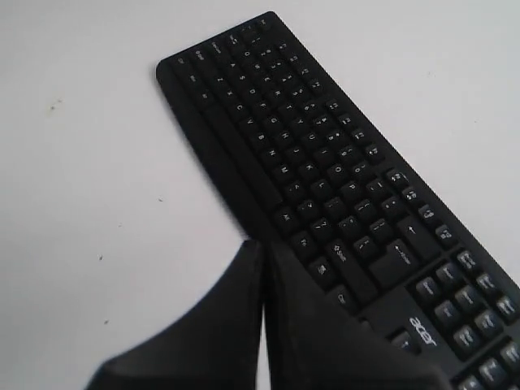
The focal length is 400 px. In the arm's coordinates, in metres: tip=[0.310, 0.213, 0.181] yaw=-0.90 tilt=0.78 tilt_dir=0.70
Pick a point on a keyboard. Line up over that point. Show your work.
Keyboard: at (309, 178)
Where the gripper would land: (259, 333)
Offset right in the picture ≈ 0.040 m
Offset up in the picture ≈ 0.119 m
Picture right, in the arm's axes = (cos(yaw), sin(yaw)) = (cos(-0.90), sin(-0.90)) = (0.622, -0.783)
Picture up, in the arm's axes = (-sin(yaw), cos(yaw)) = (0.783, 0.622)
Move = offset right × picture right + offset up × picture up = 0.040 × (0.622, -0.783) + 0.119 × (0.783, 0.622) = (0.118, 0.043) m
Target = tip + move = (0.310, 0.213) + (0.118, 0.043) = (0.428, 0.256) m
Distance to move = √(0.118² + 0.043²) = 0.126 m
Lined up before moving (within 0.02 m)? 0.126 ≥ 0.02, so no
